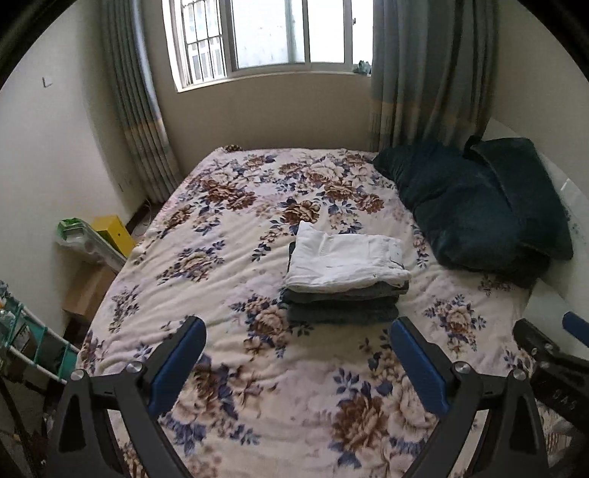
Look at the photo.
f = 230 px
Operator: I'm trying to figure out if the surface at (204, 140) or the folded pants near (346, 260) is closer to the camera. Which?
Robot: The folded pants near (346, 260)
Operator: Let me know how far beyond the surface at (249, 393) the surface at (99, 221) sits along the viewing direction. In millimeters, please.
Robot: About 772 millimetres
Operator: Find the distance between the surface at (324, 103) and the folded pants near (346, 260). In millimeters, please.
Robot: About 1211 millimetres
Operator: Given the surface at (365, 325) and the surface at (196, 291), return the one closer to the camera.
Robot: The surface at (365, 325)
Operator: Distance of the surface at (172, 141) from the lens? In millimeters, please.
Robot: About 1654 millimetres
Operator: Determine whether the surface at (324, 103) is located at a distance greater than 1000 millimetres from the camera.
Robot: Yep
